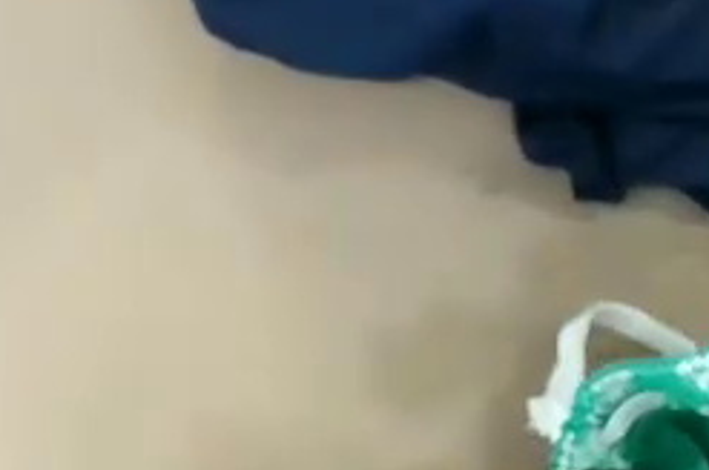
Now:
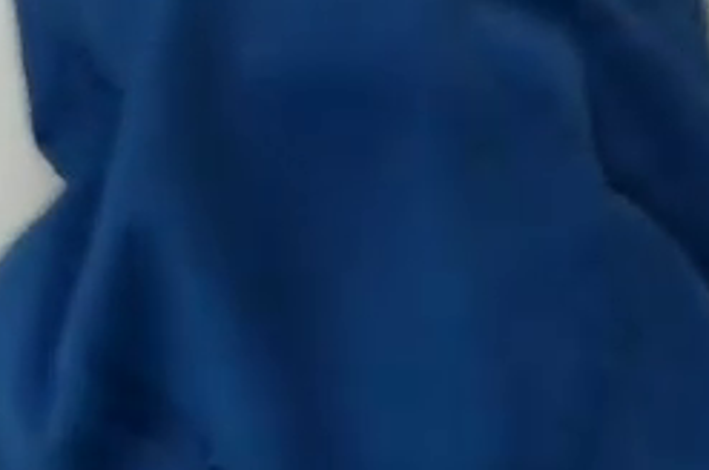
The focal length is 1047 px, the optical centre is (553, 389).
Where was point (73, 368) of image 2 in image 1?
out of view
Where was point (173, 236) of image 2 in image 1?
out of view
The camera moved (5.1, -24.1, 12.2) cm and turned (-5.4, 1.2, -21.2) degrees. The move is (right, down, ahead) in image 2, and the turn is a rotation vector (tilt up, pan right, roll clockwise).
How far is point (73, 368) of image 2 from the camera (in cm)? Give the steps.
In image 1: out of view, so can't triangulate
Depth by eye ≈ 16.9 cm
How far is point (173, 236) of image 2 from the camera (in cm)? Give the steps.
In image 1: out of view, so can't triangulate
Depth by eye ≈ 15.0 cm
